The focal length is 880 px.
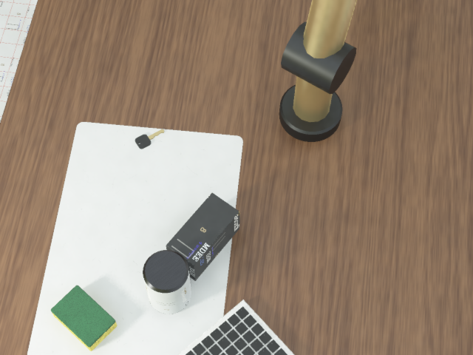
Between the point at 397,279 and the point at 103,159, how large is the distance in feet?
1.884

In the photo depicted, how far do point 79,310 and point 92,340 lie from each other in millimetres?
57

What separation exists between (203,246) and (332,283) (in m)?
0.235

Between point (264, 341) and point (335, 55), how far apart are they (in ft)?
1.590

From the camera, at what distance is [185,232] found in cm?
147.5

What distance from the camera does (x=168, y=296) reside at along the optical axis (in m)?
1.406

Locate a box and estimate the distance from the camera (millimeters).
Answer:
(205, 234), 1474 millimeters

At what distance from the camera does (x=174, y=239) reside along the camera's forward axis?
146.8cm

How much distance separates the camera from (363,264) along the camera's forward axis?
152.8cm

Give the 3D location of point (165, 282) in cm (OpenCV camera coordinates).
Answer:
(-11.3, 16.7, 139.3)

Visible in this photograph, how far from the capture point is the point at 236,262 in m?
1.528

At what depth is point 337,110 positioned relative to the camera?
5.356 ft

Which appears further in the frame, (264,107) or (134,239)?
(264,107)

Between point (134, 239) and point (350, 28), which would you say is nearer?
point (134, 239)

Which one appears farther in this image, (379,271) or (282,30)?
(282,30)

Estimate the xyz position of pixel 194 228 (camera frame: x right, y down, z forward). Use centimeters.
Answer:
(-7.2, 8.6, 147.8)

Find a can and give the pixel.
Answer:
(167, 281)

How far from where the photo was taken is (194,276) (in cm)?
149.6

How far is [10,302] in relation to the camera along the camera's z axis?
149.2 centimetres
